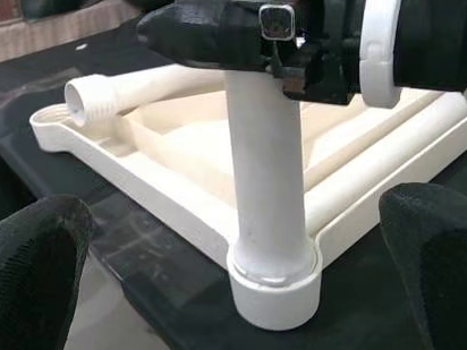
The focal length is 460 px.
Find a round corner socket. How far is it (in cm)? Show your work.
Location: (272, 308)
Opposite edges: (231, 289), (320, 286)
Size in pixels = √((320 − 231)² + (289 − 286)²) = 89 px
Real size ≈ 4.9 cm
Distance from the camera = focal length × real size / size in pixels = 460 × 4.9 / 89 = 25.3 cm
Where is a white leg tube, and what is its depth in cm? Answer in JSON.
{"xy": [274, 262], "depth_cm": 24.7}
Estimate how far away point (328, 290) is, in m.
0.29
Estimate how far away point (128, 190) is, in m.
0.39
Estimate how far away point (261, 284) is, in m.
0.25
